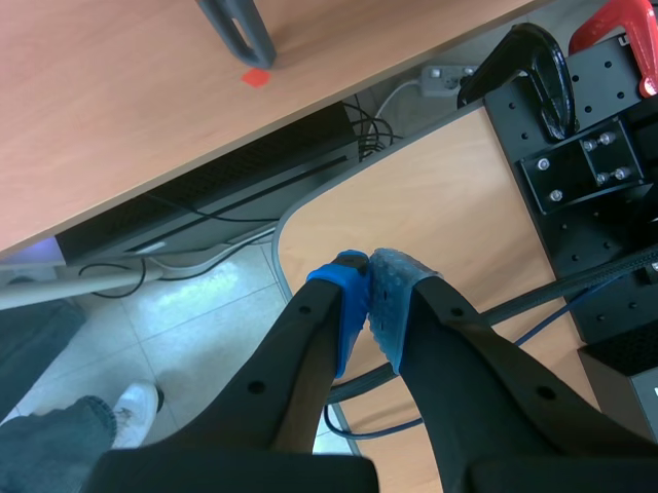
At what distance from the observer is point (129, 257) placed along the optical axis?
2.361ft

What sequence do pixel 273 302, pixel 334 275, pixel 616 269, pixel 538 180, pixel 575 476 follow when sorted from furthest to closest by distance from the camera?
1. pixel 273 302
2. pixel 538 180
3. pixel 616 269
4. pixel 334 275
5. pixel 575 476

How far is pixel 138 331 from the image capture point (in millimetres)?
1161

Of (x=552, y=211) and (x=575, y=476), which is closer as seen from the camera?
(x=575, y=476)

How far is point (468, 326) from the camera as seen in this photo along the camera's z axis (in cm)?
8.5

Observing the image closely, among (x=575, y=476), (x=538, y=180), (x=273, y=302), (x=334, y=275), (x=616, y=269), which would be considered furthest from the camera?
(x=273, y=302)

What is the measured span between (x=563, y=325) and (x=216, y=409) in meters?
0.390

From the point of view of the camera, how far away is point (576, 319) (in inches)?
14.47

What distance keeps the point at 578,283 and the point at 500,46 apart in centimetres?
23.7

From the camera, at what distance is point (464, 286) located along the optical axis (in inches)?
14.98

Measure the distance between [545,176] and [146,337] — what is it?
1.126 meters

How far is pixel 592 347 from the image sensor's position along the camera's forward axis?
0.363 meters

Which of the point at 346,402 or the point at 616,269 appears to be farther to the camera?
the point at 346,402

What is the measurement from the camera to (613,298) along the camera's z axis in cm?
36.2

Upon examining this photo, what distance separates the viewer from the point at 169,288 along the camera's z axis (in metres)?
1.150

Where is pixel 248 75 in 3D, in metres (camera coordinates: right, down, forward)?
(-0.084, -0.179, 0.401)

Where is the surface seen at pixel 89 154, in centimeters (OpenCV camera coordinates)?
(-25.3, -10.5, 41.8)

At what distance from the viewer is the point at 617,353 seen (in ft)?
1.101

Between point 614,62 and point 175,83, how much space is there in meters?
0.413

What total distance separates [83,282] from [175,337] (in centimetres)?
38.4

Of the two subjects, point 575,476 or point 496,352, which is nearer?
point 575,476

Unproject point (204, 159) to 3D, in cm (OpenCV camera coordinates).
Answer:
(-13.3, -9.9, 42.0)

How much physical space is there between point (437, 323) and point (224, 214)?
60.6 cm
